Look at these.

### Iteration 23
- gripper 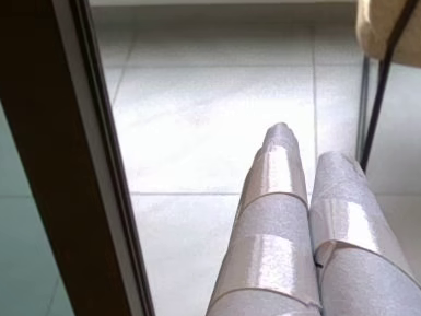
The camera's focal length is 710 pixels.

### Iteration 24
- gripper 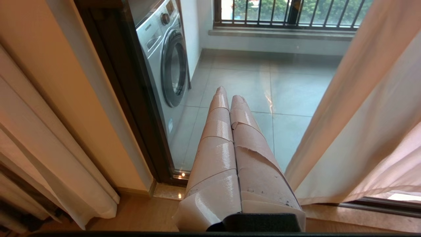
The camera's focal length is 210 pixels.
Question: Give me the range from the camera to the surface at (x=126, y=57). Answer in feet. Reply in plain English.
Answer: The camera is 1.9 ft from the surface at (x=126, y=57).

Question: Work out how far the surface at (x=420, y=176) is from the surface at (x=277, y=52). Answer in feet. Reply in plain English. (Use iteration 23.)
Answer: ~2.2 ft

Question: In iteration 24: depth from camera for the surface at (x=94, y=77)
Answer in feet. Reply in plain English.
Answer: 1.9 ft, roughly.

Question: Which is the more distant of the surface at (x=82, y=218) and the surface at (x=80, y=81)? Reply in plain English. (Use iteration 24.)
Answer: That's the surface at (x=82, y=218).

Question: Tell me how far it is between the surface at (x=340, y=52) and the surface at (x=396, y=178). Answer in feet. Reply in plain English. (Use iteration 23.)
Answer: I get 1.9 ft.

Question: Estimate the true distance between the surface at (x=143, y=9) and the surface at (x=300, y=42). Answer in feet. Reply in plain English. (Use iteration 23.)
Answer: Somewhere around 1.8 ft.

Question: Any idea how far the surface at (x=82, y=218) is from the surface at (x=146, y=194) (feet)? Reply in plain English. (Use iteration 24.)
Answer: Just about 1.1 ft.

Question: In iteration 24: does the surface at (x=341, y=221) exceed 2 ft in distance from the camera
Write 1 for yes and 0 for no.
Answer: 1

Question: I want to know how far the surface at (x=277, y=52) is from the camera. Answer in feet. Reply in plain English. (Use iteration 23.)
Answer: Approximately 7.4 ft.

